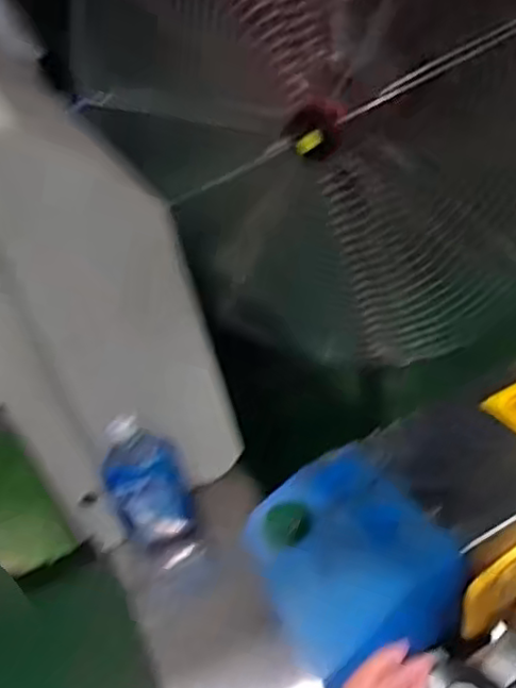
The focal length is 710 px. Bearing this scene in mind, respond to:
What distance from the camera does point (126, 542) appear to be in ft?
3.368

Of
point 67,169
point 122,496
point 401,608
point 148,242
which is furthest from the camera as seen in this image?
point 122,496

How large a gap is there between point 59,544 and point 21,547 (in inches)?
1.95

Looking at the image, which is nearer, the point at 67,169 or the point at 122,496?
the point at 67,169

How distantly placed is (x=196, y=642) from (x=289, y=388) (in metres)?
0.929

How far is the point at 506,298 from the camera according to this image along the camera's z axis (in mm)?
1084

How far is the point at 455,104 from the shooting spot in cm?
101.4

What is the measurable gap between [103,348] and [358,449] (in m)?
0.370

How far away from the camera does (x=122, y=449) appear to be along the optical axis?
3.177 ft

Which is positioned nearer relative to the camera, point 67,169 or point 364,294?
point 67,169

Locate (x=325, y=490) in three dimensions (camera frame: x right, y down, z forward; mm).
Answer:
(67, 147, 702)

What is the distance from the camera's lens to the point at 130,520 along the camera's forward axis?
1.019 meters

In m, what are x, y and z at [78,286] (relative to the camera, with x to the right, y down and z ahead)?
(-0.201, -0.060, 0.876)

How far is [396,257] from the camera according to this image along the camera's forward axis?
40.40 inches

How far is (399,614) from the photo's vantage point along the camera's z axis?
1.969ft

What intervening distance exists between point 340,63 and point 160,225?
1.150 ft

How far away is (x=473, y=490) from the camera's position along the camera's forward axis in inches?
49.16

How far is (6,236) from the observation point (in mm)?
799

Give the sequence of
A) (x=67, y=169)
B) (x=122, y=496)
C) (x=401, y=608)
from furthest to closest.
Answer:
(x=122, y=496), (x=67, y=169), (x=401, y=608)

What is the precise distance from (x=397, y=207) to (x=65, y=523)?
0.647m

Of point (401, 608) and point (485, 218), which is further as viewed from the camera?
point (485, 218)

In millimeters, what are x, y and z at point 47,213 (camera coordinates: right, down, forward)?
(-210, -127, 802)

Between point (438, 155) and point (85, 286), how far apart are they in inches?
20.24
